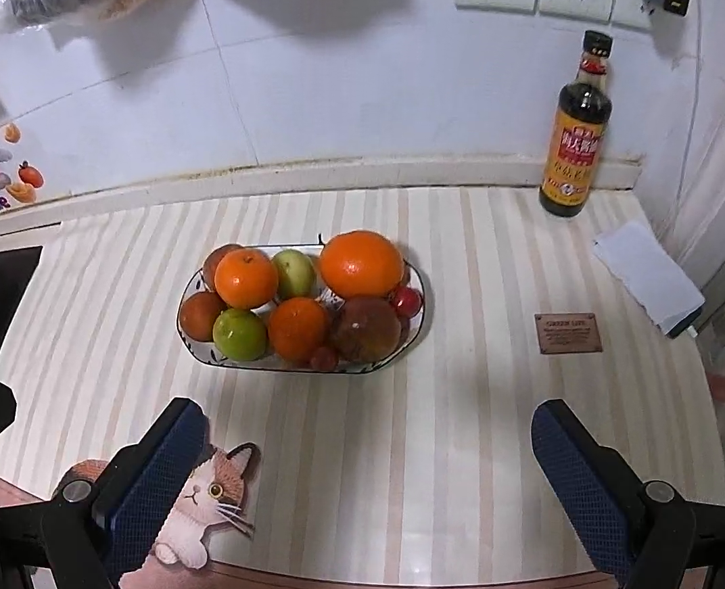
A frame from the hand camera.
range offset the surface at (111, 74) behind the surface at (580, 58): 0.07 meters
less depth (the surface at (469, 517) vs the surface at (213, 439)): the surface at (469, 517)
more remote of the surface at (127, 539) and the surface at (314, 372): the surface at (314, 372)
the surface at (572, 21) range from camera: 0.34 meters
